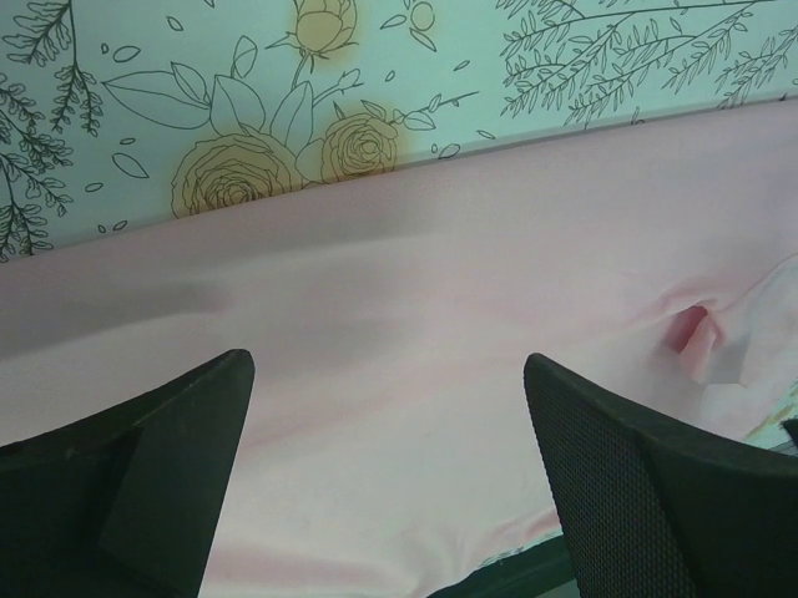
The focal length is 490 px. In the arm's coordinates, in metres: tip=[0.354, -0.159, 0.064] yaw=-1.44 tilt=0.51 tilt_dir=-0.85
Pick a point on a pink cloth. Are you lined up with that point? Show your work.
Pink cloth: at (392, 299)
Going straight down, the gripper lands at: (333, 287)
Offset right in the image ~ 0.024 m
Offset up in the image ~ -0.012 m
Image right, in the arm's axes = (cos(yaw), sin(yaw)) = (cos(-1.44), sin(-1.44)) = (0.130, -0.991)
Image up, in the arm's axes = (-sin(yaw), cos(yaw)) = (0.991, 0.130)
Move = offset right * image right + offset up * image up = 0.024 * (0.130, -0.991) + (-0.012) * (0.991, 0.130) = (-0.009, -0.025) m
New position = tip + move = (0.354, -0.159) + (-0.009, -0.025) = (0.345, -0.184) m
Length of the move = sqrt((-0.009)**2 + (-0.025)**2) = 0.027 m
Lined up (within 0.02 m)? 0.027 >= 0.02, so no
